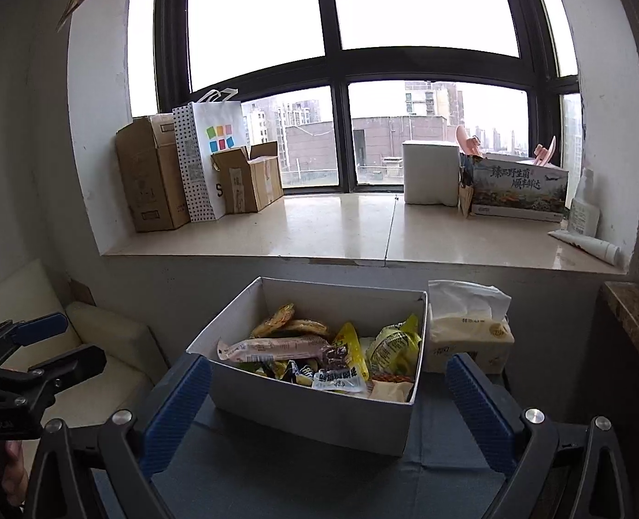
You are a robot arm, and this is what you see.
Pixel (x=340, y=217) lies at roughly 28.9 inches from the camera.
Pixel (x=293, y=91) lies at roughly 36.6 inches from the camera.
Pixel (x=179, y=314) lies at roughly 28.8 inches from the camera.
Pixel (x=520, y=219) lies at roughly 24.6 inches from the camera.
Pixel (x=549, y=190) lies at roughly 22.5 inches from the camera.
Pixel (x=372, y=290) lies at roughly 16.8 inches from the camera.
